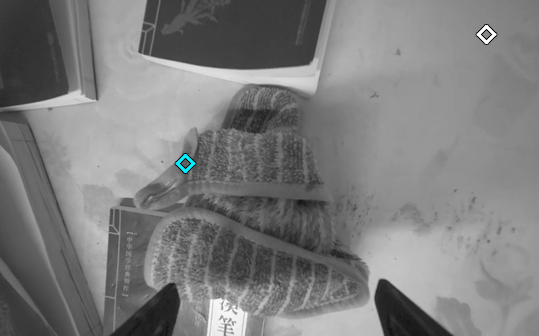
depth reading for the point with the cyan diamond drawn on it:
11.4 centimeters
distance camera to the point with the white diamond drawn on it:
14.1 centimeters
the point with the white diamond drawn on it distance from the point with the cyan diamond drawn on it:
21.9 centimeters
